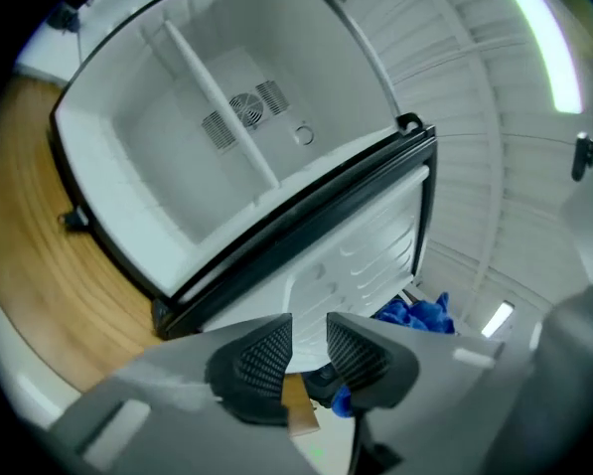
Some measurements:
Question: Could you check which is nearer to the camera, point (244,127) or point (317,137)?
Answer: Point (244,127).

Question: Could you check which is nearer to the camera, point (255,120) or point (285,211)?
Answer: Point (285,211).

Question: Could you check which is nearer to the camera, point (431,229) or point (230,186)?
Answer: Point (230,186).

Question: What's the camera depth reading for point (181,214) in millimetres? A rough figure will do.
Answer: 301 mm.

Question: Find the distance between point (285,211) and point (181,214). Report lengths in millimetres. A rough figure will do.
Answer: 303 mm.

